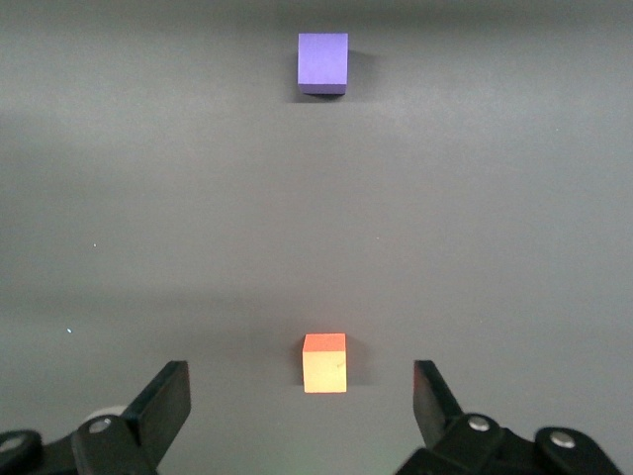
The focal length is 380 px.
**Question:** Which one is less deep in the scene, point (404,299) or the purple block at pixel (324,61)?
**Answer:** The purple block at pixel (324,61), I think.

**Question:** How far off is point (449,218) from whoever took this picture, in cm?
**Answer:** The depth is 55.2 cm.

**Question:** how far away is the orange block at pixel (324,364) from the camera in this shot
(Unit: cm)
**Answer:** Its depth is about 53.3 cm.

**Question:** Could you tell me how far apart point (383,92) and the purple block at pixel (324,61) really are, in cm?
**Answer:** I get 9.9 cm.

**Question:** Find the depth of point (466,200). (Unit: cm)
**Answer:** 54.7 cm from the camera.

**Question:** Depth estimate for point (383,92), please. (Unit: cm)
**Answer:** Roughly 52.9 cm.

